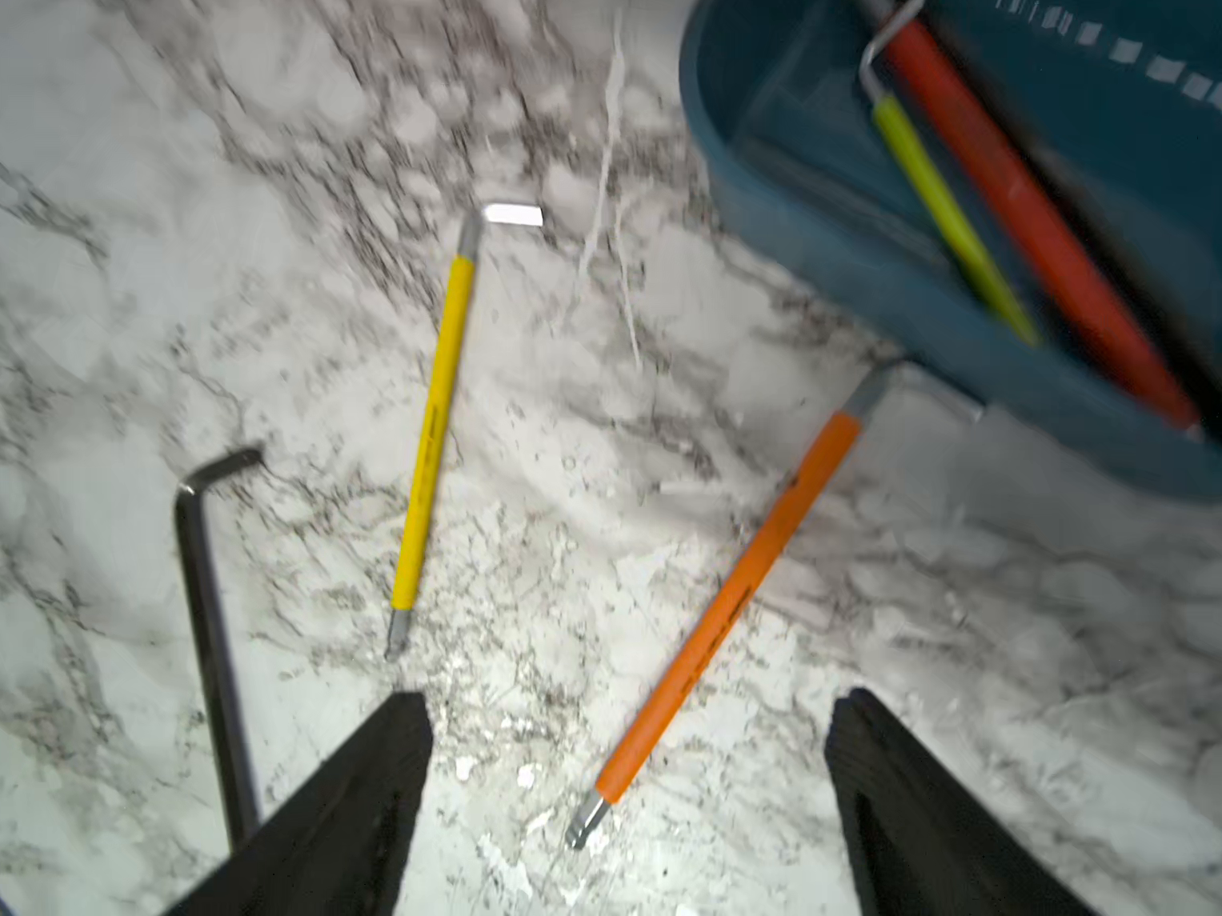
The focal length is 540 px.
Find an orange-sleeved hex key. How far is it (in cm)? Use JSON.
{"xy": [833, 444], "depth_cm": 20.8}
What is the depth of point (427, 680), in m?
0.221
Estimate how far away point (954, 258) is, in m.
0.215
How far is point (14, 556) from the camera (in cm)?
25.7
